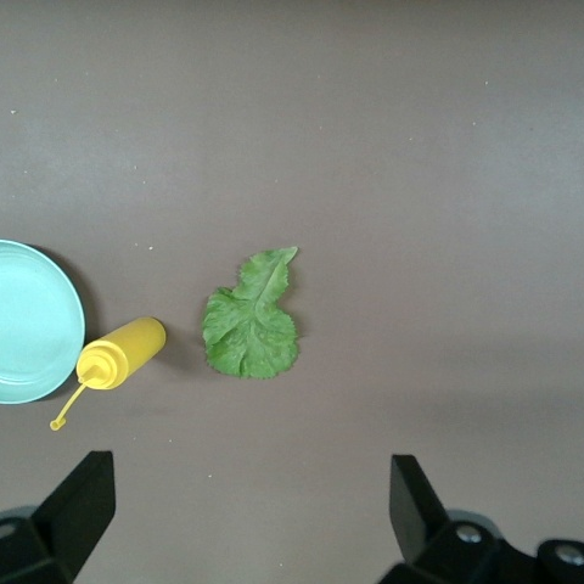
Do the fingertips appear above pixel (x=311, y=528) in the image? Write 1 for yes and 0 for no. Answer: 1
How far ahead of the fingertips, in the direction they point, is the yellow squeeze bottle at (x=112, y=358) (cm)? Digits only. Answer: 26.3
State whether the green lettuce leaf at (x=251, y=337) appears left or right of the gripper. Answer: left
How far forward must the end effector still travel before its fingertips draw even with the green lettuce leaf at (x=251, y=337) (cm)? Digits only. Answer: 39.3
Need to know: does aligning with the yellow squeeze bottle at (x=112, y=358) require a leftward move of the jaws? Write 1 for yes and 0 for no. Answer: 1
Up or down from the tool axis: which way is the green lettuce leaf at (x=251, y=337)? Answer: down
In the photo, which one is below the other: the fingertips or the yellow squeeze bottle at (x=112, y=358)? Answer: the fingertips
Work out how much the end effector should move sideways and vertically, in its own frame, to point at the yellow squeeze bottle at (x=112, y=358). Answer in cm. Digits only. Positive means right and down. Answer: (-14.6, 2.9)
